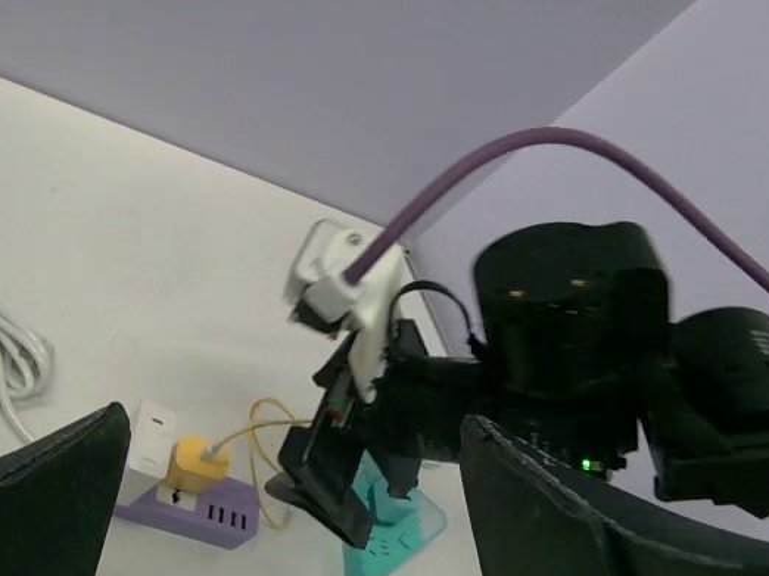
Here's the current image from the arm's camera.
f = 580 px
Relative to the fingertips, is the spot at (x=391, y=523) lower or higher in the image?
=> Lower
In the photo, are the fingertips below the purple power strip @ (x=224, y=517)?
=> No
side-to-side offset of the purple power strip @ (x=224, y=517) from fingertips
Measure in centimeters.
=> Left: 7.0cm
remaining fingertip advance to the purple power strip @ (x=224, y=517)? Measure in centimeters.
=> ~11.4cm
